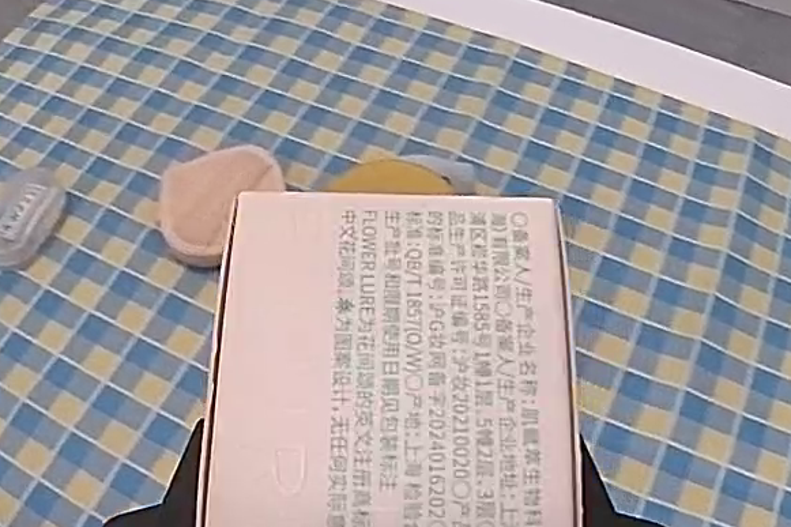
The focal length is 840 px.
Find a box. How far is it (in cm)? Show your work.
Pixel: (392, 407)
Opposite edges: (210, 402), (575, 410)
Size in pixels = √((575 − 210)² + (410 − 402)²) = 365 px
Physical size ≈ 4.2 cm
Distance from the camera = focal length × physical size / size in pixels = 840 × 4.2 / 365 = 9.7 cm
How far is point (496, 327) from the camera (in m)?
0.098
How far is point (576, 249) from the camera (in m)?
0.397
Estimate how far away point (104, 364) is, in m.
0.364
